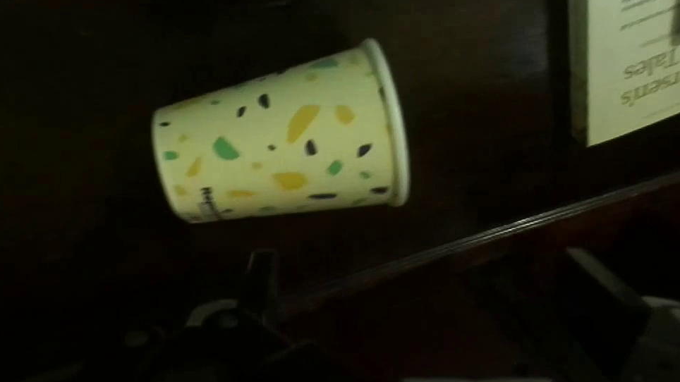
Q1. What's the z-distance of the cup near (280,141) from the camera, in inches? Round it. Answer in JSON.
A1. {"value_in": 9}

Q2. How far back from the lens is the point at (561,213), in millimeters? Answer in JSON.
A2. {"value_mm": 393}

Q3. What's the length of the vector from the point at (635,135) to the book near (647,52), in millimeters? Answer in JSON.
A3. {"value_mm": 76}

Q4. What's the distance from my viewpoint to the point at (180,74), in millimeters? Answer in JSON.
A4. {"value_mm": 273}

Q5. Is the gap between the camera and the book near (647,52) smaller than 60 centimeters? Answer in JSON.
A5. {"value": true}

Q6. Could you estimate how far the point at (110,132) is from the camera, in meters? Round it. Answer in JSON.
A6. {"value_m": 0.28}

